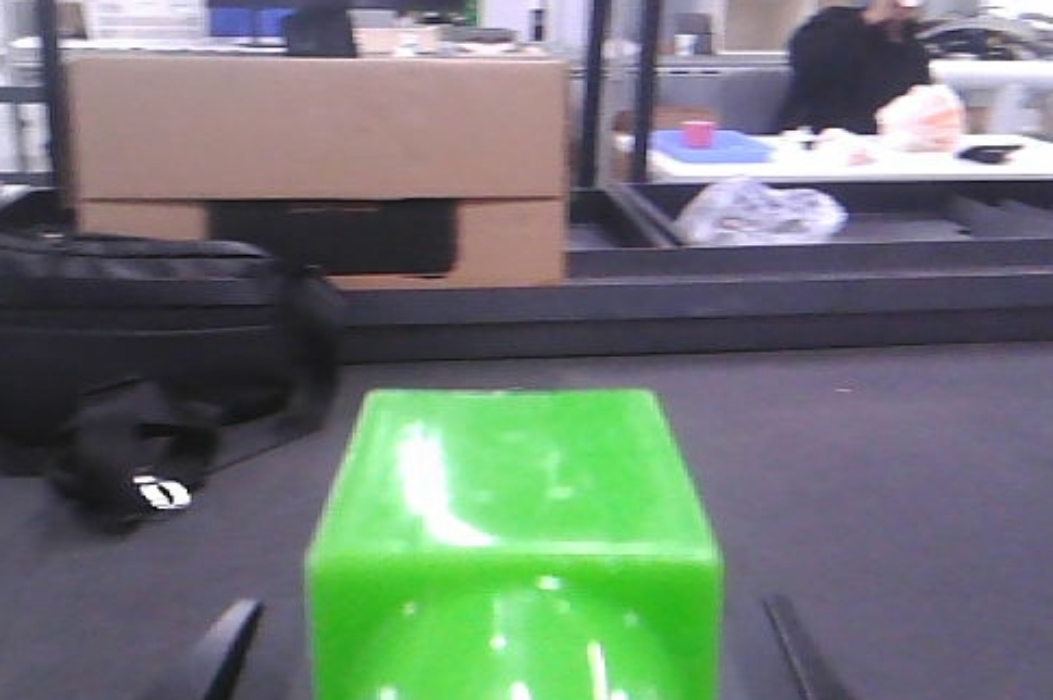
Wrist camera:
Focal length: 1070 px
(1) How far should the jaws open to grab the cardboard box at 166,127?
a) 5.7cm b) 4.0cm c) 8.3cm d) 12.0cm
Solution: d
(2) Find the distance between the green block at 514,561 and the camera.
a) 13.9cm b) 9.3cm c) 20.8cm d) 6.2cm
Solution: b
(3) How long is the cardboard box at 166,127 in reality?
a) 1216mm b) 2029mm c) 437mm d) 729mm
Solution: c
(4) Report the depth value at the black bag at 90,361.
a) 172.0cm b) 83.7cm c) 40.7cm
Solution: b
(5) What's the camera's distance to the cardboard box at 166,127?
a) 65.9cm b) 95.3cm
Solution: b
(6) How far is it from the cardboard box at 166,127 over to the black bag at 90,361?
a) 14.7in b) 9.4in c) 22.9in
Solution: b
